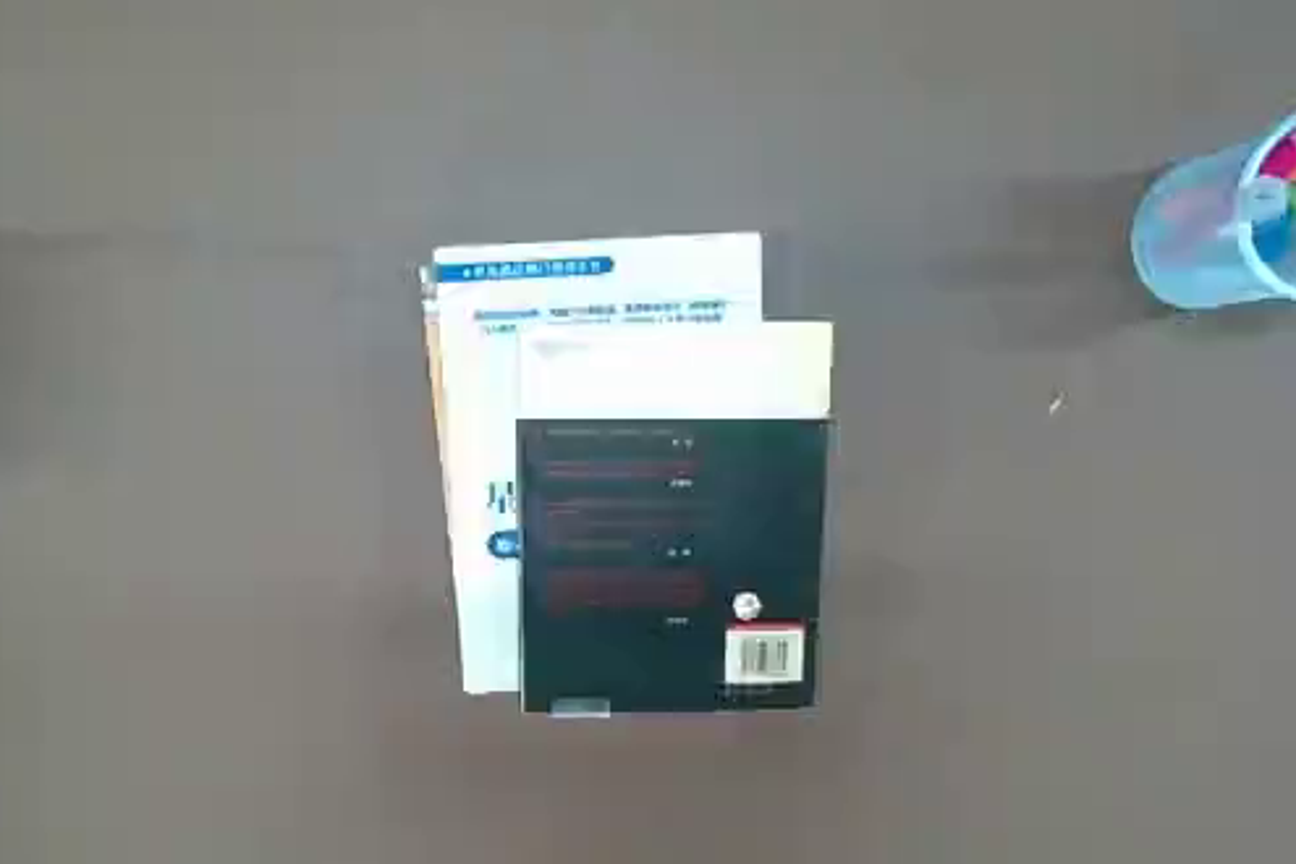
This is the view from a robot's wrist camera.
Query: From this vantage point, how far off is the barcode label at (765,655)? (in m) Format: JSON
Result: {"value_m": 0.550}
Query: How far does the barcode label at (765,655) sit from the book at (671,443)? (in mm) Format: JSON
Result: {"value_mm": 126}
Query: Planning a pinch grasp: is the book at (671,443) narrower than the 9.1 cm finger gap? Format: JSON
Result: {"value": false}
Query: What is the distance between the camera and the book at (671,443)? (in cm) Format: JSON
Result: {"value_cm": 52.6}
